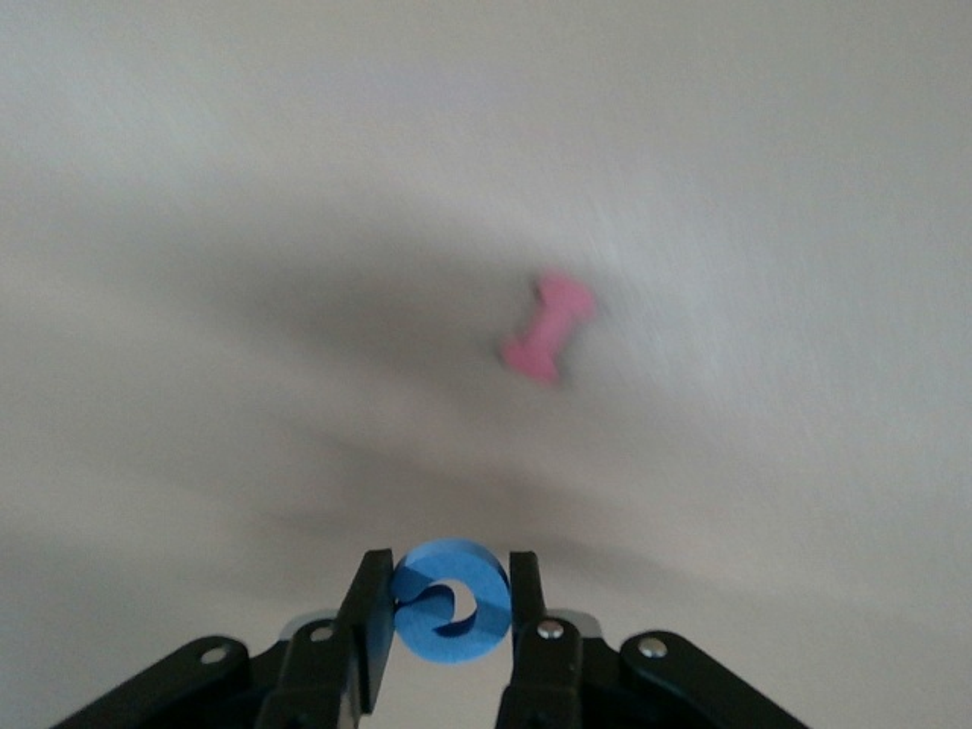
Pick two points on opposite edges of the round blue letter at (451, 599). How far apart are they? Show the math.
Actual size ≈ 3.2 cm
Edges: (446, 539), (457, 663)
Size in pixels = √((457 - 446)² + (663 - 539)²) = 124 px
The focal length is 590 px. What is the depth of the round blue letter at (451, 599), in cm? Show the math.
Distance = focal length × actual size / size in pixels = 590 × 3.2 / 124 = 15.2 cm
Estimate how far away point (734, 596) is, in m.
0.18
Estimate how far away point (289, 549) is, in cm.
18.9
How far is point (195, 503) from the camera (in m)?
0.19
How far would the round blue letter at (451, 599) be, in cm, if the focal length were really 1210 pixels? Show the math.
Distance = focal length × actual size / size in pixels = 1210 × 3.2 / 124 = 31.2 cm
